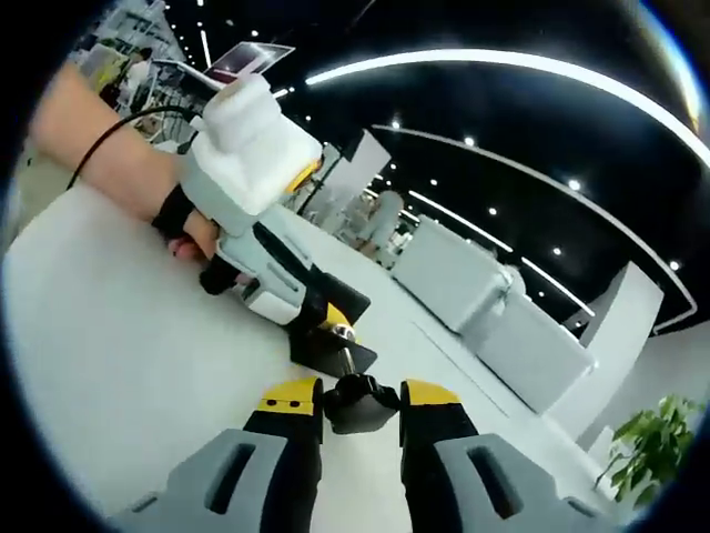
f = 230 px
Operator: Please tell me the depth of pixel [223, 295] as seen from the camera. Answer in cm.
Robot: 14.6 centimeters
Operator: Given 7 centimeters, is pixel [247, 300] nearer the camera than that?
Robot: no
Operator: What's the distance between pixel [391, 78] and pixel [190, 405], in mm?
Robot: 4032 millimeters
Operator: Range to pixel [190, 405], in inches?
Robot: 2.5 inches
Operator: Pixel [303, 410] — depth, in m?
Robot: 0.074 meters
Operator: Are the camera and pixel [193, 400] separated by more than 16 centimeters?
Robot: no
